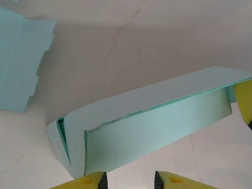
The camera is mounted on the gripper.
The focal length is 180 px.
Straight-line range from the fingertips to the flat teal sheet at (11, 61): 17.1 centimetres.
